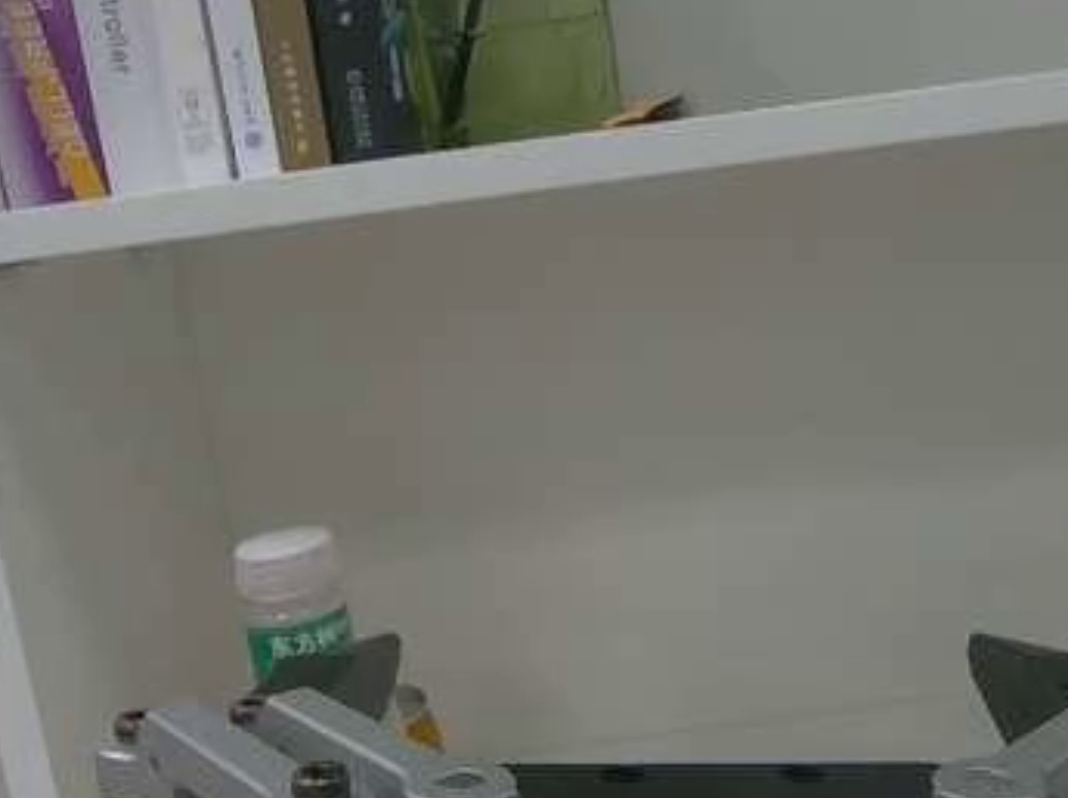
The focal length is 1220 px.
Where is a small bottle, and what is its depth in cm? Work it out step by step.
Pixel: (286, 570)
Endpoints: (247, 610), (341, 593)
Apparent size = √((341 − 247)² + (610 − 593)²) = 96 px
True size ≈ 3.7 cm
Distance from the camera = focal length × true size ÷ apparent size = 1220 × 3.7 ÷ 96 = 47.0 cm
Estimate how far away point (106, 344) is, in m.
0.568
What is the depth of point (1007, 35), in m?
0.654
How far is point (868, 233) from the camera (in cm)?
67.3
